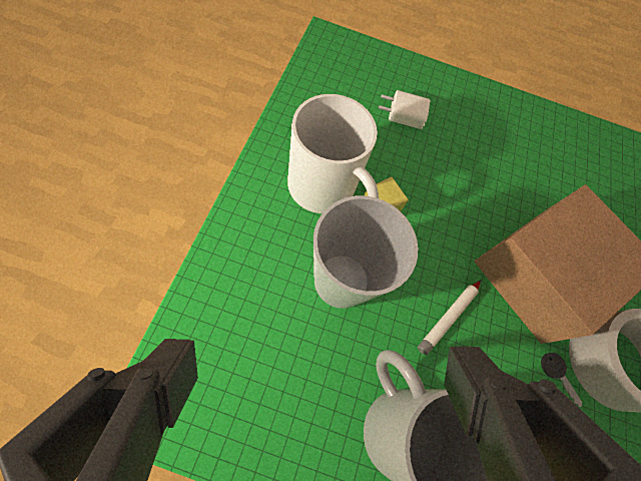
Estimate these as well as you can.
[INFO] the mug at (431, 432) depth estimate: 0.333 m
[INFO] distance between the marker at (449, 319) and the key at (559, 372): 0.125 m
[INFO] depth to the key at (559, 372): 0.370 m
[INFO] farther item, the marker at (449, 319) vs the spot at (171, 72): the spot at (171, 72)
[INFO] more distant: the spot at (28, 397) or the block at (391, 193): the spot at (28, 397)
